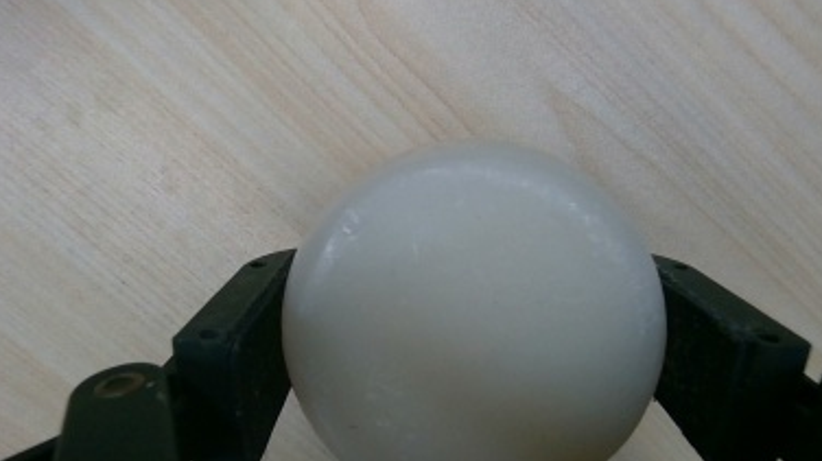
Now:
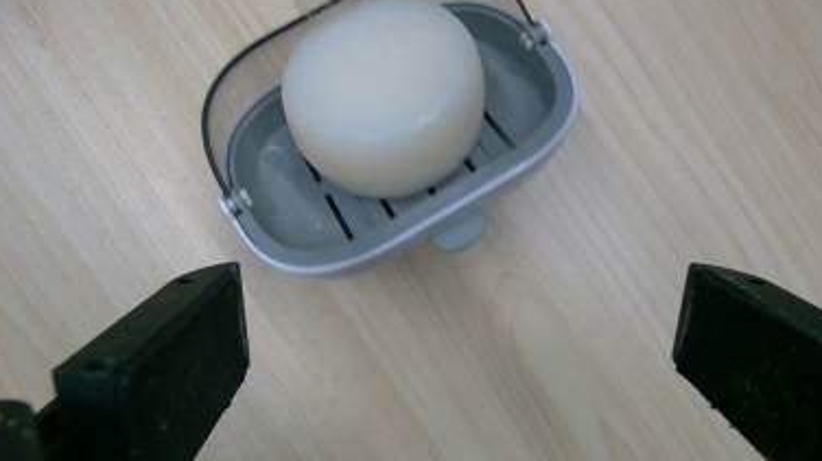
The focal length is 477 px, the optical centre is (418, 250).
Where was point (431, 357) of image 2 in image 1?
[206, 27]
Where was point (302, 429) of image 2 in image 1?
[44, 201]
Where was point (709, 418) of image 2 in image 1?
[725, 17]
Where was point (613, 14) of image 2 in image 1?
out of view
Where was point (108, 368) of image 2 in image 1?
on the gripper
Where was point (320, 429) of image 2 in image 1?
[71, 194]
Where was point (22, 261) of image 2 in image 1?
out of view
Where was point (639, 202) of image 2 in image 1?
out of view
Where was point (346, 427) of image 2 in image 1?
[109, 180]
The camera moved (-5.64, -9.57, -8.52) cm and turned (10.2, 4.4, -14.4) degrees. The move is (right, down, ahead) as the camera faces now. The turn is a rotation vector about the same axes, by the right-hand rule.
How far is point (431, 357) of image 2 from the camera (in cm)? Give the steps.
Same point in image 1: (206, 27)
Lens distortion: small
With the camera's turn undone = (206, 27) rotated by (-10.2, -4.4, 14.4) degrees = (229, 70)
Disparity in y = 70 - 357 = -287 px
Pixels from centre = 70 - 250 = -180 px
Depth = (focal length × move down - pixels from centre × move ahead) / disparity = (477 × (-9.57) - (-180) × (-8.52)) / (-287) = (-4564.89 - 1533.6) / (-287) = -6098.49 / (-287) = 21.2 cm
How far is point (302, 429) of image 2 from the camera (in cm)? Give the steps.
Same point in image 1: (44, 201)
Lens distortion: small
With the camera's turn undone = (44, 201) rotated by (-10.2, -4.4, 14.4) degrees = (5, 185)
Disparity in x = 5 - 302 = -297 px
Pixels from centre = 5 - 418 = -413 px
Depth = (focal length × move right - pixels from centre × move ahead) / disparity = (477 × (-5.64) - (-413) × (-8.52)) / (-297) = (-2690.28 - 3518.76) / (-297) = -6209.04 / (-297) = 20.9 cm
